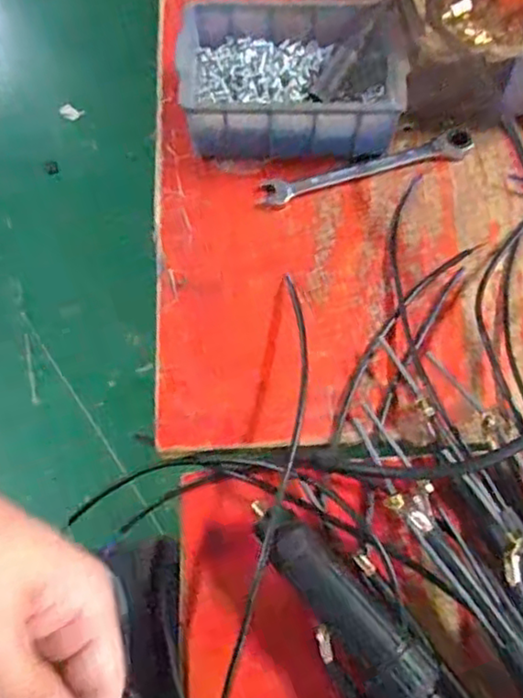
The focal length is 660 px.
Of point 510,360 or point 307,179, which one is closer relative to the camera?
point 510,360

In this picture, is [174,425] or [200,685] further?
[174,425]

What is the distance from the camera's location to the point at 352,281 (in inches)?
16.82

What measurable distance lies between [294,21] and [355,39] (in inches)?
1.75

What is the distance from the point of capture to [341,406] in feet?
1.271

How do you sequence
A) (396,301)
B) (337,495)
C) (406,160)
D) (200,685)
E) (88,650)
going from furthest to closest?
(406,160) > (396,301) > (337,495) > (200,685) > (88,650)

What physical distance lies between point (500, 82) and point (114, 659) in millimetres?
411

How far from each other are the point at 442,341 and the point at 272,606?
0.614ft

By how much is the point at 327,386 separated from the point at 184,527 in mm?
117

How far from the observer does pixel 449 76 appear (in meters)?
0.438

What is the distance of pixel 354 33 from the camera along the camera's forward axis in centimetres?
45.6

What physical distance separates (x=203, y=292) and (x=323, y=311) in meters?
0.078

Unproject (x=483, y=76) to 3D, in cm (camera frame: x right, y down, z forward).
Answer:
(14.6, -17.8, 43.5)

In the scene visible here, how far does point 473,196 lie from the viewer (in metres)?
0.449

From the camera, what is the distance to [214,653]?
0.343 m

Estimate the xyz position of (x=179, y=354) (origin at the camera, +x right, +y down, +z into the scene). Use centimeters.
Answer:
(-5.0, 0.3, 40.7)

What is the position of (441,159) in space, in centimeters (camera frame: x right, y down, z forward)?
(12.6, -13.2, 46.2)

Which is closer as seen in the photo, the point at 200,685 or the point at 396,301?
the point at 200,685

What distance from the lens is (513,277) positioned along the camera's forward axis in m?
0.420

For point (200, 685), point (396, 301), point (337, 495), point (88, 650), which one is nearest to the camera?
point (88, 650)

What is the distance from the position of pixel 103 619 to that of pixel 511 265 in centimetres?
32.1

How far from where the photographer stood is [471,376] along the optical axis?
1.293 feet

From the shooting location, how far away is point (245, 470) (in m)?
0.380
